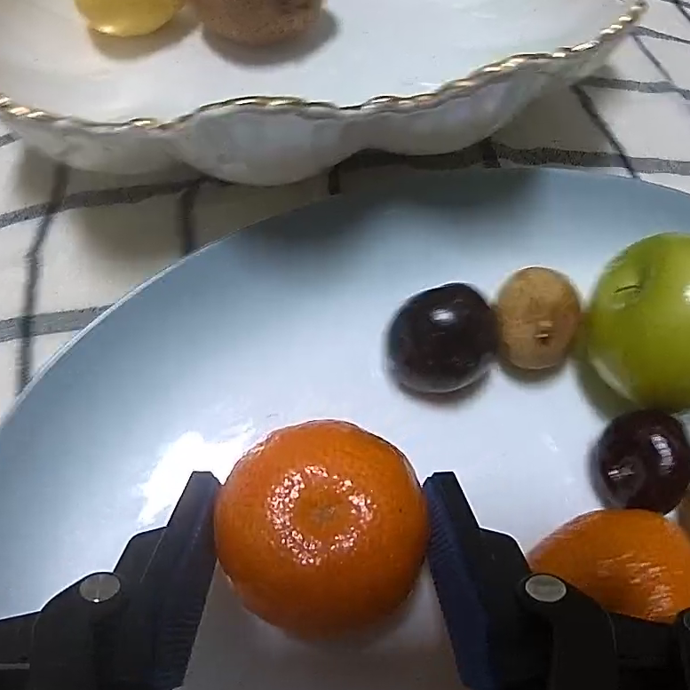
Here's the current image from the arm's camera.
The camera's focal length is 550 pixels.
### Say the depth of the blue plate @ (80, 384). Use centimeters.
13.5 cm.

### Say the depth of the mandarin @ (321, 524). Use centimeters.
9.7 cm.

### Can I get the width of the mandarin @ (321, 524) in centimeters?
4.2 cm.

